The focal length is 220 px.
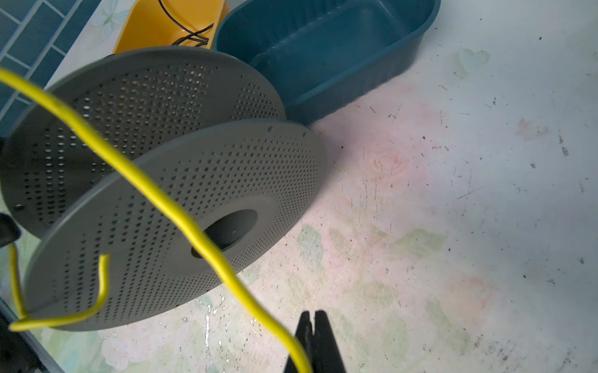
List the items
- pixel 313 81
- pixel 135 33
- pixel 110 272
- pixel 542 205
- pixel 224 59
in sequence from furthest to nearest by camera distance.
pixel 135 33, pixel 313 81, pixel 542 205, pixel 224 59, pixel 110 272

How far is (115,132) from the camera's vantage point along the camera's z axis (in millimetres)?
135

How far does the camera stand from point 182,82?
5.56 inches

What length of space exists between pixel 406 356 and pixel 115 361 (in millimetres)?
349

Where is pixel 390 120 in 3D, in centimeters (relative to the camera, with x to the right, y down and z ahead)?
(11.3, -7.6, 27.2)

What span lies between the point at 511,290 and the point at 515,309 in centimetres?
1.5

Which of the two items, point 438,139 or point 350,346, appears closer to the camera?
point 350,346

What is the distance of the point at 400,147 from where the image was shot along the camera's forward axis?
10.22 inches

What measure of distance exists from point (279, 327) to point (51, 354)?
0.455 meters

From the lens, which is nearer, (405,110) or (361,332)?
(361,332)

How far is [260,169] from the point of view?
0.148 metres

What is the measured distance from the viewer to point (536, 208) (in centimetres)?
20.8

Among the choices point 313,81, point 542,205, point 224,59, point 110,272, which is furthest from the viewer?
point 313,81

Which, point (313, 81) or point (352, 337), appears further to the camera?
point (313, 81)

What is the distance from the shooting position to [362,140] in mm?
274

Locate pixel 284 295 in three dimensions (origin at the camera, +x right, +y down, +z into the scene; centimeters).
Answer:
(-1.5, 11.6, 25.1)

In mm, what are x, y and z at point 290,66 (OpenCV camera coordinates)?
(-11, -161, 329)

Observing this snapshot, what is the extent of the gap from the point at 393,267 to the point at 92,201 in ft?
0.784

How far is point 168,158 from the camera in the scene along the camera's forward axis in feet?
0.339

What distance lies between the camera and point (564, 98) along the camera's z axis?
22.7cm

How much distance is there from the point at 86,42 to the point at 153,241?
592 mm

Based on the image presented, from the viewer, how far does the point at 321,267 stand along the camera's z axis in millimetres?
248

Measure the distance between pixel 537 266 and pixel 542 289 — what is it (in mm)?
19
